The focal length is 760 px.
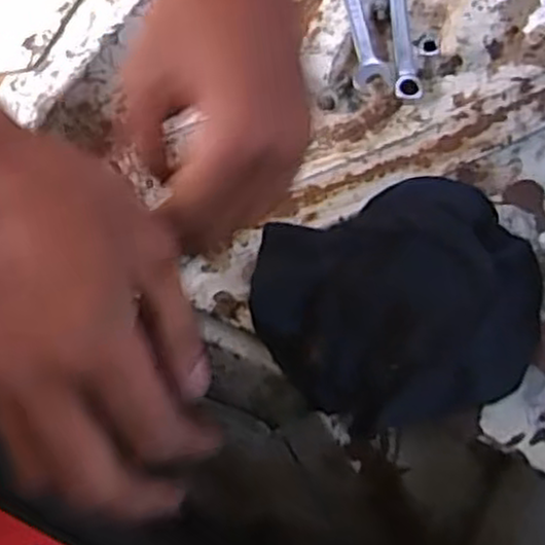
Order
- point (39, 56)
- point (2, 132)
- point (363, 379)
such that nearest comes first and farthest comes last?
1. point (2, 132)
2. point (363, 379)
3. point (39, 56)

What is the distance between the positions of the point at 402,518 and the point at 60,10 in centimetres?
37.2

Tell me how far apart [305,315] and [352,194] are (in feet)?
0.272

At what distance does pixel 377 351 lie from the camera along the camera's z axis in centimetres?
39.4

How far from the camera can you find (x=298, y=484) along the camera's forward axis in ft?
1.544

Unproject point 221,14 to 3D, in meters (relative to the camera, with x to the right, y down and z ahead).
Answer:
(-0.021, -0.106, 0.304)

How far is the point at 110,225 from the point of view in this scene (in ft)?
0.940

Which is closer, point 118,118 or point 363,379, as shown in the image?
point 363,379

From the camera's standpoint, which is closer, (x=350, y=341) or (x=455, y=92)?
(x=350, y=341)

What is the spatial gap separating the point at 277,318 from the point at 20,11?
25.6 centimetres

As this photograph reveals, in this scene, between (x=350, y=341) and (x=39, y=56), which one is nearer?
(x=350, y=341)

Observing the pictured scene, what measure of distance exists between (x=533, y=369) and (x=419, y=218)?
0.097 metres

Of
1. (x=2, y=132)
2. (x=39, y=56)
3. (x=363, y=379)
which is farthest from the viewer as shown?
(x=39, y=56)

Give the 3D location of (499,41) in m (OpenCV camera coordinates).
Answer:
(0.134, -0.137, 0.441)

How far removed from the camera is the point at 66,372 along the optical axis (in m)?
0.269

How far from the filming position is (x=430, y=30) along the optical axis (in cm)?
45.8

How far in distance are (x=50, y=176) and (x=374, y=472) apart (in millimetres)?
275

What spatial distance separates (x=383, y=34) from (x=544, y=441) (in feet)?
0.826

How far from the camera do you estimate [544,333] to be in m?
0.401

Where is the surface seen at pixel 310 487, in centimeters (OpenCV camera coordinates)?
(2.3, 13.0, 47.0)

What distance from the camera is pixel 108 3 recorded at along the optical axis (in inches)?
17.50

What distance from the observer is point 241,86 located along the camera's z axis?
1.007 ft

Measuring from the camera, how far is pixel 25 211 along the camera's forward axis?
276 millimetres
